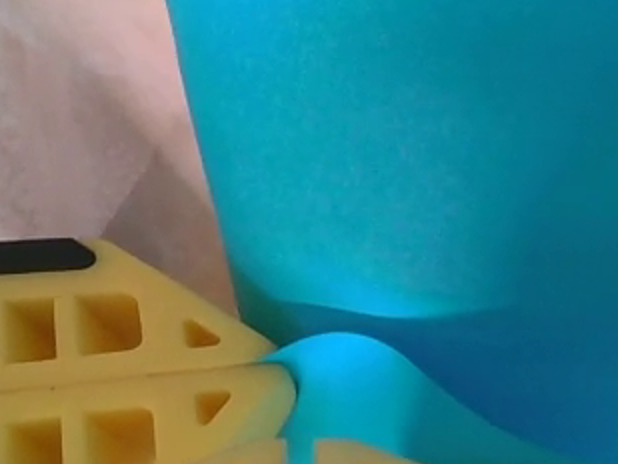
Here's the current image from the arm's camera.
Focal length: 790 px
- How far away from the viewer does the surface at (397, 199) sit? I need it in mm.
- 109 mm.
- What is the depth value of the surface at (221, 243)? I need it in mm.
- 141 mm.
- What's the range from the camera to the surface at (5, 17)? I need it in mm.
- 168 mm.
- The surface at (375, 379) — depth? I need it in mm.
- 119 mm.
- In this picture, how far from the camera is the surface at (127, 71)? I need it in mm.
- 143 mm.
